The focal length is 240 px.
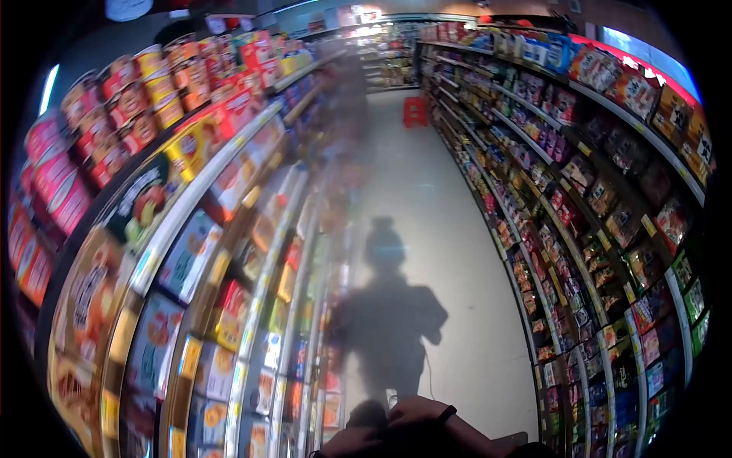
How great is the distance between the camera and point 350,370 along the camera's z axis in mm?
1325

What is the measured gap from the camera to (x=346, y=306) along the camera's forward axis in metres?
1.475

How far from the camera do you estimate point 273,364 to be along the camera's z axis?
0.667m

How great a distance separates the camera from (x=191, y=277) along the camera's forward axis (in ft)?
1.349

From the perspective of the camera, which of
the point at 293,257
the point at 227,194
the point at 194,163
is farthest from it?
the point at 293,257

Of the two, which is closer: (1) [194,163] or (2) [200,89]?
(1) [194,163]

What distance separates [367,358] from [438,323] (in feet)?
3.013

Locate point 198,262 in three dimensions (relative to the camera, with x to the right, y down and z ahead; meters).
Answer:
(-0.391, 0.076, 0.440)

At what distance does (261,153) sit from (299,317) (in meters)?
0.693

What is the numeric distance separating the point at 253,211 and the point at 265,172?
0.158 m

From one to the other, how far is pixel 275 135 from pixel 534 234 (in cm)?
158.0

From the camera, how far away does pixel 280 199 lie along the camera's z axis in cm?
87.2

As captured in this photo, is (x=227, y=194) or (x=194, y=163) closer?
(x=194, y=163)

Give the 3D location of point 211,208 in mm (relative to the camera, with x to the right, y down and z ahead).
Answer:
(-400, -53, 511)

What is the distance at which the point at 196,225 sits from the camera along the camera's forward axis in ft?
1.500

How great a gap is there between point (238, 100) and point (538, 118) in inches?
61.30

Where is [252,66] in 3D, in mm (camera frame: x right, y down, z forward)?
(-463, -664, 698)

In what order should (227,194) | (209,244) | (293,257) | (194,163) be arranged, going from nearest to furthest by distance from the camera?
(194,163) < (209,244) < (227,194) < (293,257)

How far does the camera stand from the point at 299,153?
3.501 ft

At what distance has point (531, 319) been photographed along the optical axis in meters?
1.205

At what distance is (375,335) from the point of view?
5.303ft

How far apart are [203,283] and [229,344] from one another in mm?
176
